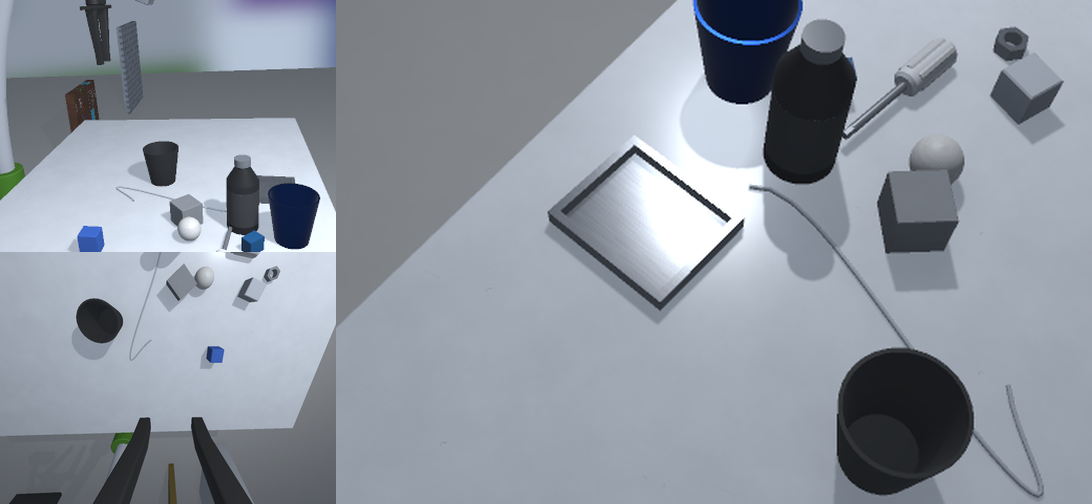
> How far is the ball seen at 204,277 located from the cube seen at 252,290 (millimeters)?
113 millimetres
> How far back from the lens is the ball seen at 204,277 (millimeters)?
317 millimetres
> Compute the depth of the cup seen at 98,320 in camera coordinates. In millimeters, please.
372 millimetres
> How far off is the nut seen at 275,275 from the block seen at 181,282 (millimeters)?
226 millimetres
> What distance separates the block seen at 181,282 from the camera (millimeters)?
316 millimetres
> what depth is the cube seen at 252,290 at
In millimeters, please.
335 millimetres
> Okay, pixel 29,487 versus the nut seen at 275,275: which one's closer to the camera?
The nut seen at 275,275
